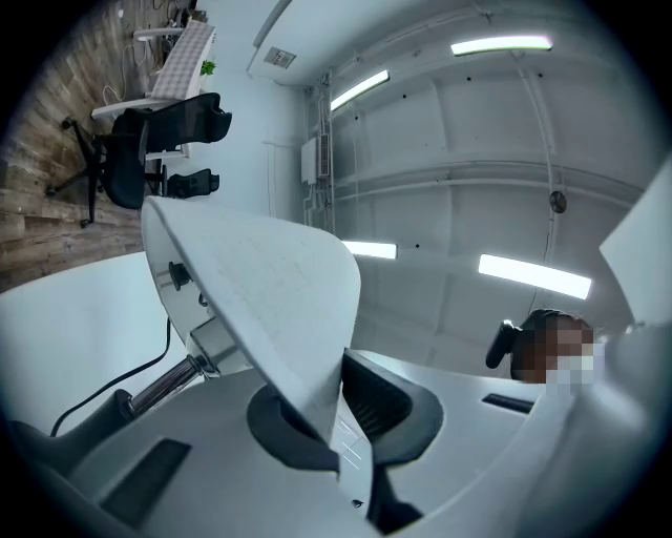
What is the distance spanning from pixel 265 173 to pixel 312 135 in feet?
5.14

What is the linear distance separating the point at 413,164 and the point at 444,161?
1.596ft

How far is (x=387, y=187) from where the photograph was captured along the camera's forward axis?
2.51 m

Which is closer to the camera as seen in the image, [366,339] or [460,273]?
[460,273]

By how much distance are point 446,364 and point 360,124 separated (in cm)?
501.0

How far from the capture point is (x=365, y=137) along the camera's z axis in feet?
8.16

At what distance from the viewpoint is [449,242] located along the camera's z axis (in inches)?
83.07

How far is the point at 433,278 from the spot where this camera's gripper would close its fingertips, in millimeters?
2832

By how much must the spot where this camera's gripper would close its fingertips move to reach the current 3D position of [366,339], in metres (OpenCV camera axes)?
(0.715, 1.749, 3.814)

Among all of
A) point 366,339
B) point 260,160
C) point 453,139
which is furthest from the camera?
point 366,339

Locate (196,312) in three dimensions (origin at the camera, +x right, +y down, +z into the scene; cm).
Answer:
(-210.3, 61.8, 185.0)

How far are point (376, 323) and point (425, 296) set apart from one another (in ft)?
4.65

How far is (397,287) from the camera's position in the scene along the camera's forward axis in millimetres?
3013

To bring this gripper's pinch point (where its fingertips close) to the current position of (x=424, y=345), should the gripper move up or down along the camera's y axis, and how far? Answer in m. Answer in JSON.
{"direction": "down", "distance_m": 1.436}

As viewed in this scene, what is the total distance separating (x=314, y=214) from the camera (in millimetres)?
3178

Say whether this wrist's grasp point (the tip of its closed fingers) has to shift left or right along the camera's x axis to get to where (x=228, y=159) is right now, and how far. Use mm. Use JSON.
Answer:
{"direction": "left", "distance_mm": 2055}

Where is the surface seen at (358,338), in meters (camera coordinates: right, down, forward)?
(0.527, 1.855, 4.120)

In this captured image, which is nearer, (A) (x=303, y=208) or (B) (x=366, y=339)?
(A) (x=303, y=208)

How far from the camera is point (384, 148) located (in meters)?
2.32

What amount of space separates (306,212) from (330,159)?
3.850ft

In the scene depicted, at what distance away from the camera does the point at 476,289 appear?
1976mm

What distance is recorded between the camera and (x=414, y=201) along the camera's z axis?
235.0cm

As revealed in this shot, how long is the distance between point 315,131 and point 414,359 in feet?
18.51

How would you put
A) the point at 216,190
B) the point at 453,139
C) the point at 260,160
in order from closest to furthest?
the point at 453,139
the point at 216,190
the point at 260,160

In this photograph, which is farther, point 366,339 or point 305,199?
point 366,339

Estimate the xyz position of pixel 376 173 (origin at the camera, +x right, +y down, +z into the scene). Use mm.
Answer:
(645, -1685, 2474)

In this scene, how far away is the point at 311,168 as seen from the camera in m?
2.89
